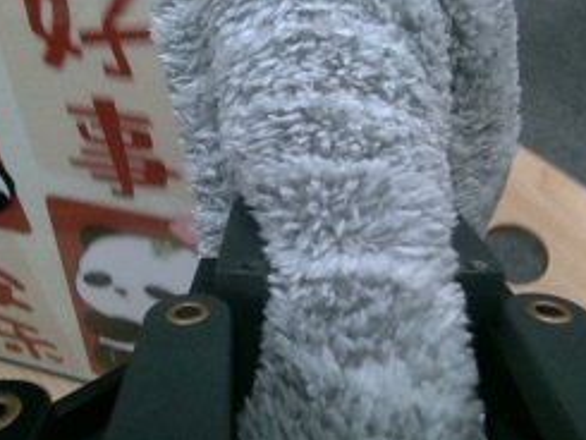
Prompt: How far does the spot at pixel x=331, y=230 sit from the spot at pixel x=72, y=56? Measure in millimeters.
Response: 138 mm

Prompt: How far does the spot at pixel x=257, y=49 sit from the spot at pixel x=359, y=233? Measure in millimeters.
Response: 33 mm

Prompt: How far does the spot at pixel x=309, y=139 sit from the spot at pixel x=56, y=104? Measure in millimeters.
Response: 147 mm

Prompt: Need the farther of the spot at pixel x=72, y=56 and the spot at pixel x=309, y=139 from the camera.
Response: the spot at pixel x=72, y=56

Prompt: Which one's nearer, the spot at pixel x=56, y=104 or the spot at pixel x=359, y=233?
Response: the spot at pixel x=359, y=233

